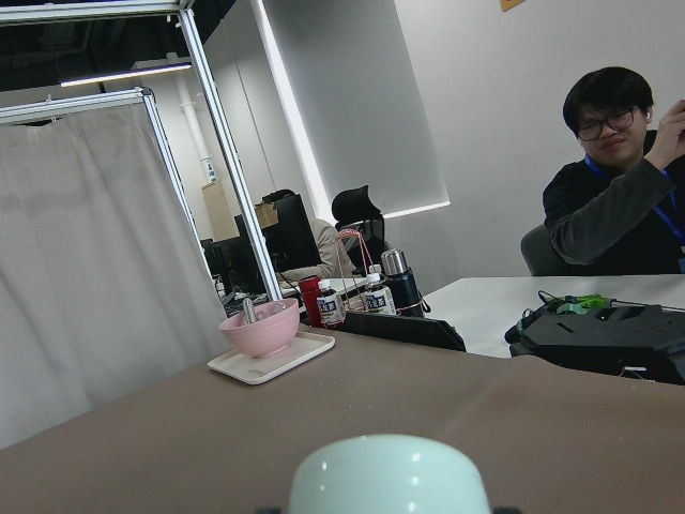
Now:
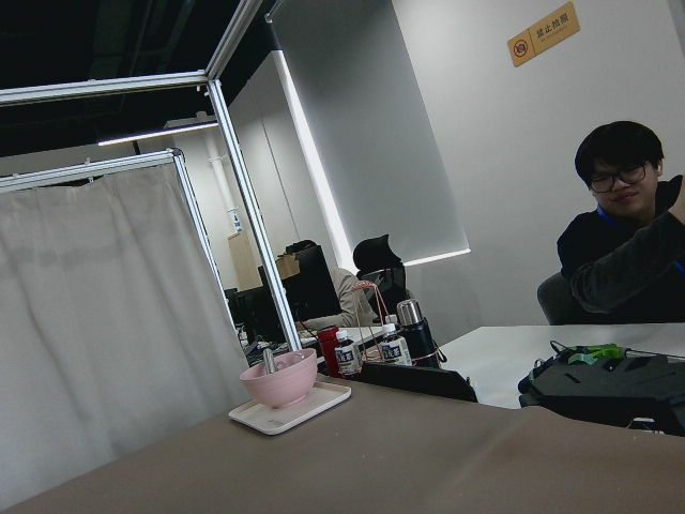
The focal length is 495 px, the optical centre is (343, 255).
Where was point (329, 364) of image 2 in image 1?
[310, 314]
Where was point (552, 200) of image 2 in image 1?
[534, 152]
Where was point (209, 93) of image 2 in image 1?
[181, 25]
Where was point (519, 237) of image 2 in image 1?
[499, 189]
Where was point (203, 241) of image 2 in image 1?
[177, 188]
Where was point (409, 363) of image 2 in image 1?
[393, 313]
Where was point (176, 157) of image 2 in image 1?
[145, 97]
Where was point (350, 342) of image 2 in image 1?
[333, 291]
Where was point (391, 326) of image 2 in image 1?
[375, 275]
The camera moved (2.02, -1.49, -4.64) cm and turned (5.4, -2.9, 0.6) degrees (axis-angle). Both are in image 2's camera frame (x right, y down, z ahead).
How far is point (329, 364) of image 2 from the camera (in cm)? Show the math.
Match in image 1: (310, 314)
Lens distortion: small
Without the rotation = (310, 314) rotated by (-5.4, 2.9, -0.6) degrees = (336, 362)
Disparity in x = 336 - 329 = 7 px, too small to triangulate
Depth by eye ≈ 136.2 cm
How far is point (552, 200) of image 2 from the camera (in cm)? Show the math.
Match in image 1: (534, 152)
Lens distortion: small
Without the rotation = (534, 152) rotated by (-5.4, 2.9, -0.6) degrees = (559, 196)
Disparity in x = 559 - 552 = 7 px, too small to triangulate
Depth by eye ≈ 285.2 cm
